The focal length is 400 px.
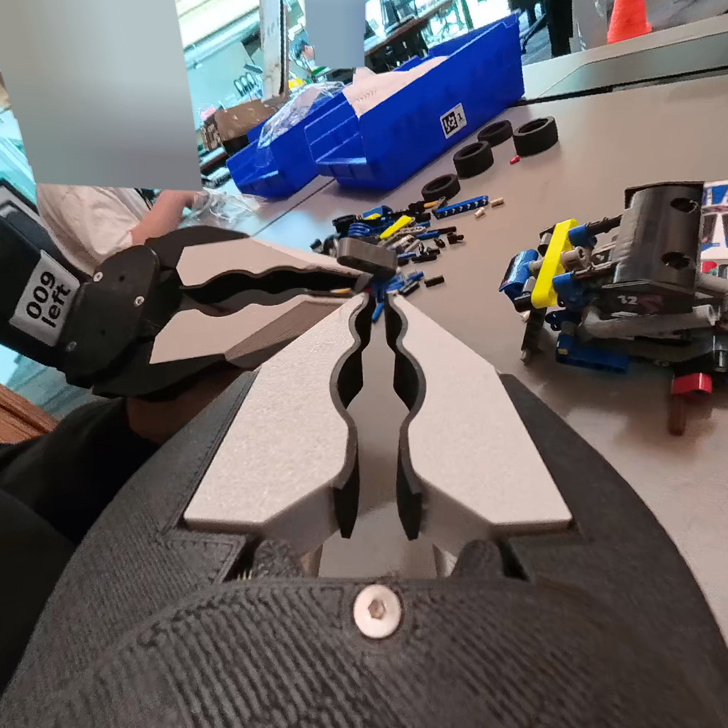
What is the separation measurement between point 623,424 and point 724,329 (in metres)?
0.055

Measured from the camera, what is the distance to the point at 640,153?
0.314 metres

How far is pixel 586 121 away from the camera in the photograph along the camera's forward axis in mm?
402

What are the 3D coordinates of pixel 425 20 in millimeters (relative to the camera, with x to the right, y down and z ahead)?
(454, -2558, 2747)

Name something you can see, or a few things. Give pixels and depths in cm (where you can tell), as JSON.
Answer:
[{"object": "small blue pin", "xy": [377, 309]}, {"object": "beam", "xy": [363, 261], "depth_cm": 14.3}]

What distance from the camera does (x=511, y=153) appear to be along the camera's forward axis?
433 mm

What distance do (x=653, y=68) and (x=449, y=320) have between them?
1.387 feet

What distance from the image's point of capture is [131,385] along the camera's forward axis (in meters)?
0.185

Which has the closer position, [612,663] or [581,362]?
[612,663]

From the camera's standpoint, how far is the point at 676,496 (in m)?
0.149

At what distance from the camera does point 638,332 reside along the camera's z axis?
0.159m

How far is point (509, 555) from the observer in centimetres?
6.2

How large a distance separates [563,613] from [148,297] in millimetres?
205

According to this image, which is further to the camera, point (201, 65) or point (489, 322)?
point (201, 65)

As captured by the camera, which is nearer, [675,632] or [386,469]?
[675,632]

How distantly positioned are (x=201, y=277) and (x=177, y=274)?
2.1 cm

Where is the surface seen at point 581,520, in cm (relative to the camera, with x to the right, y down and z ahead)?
(3.5, 2.5, 6.5)

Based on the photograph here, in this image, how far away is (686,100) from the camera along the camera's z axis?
33.7 cm
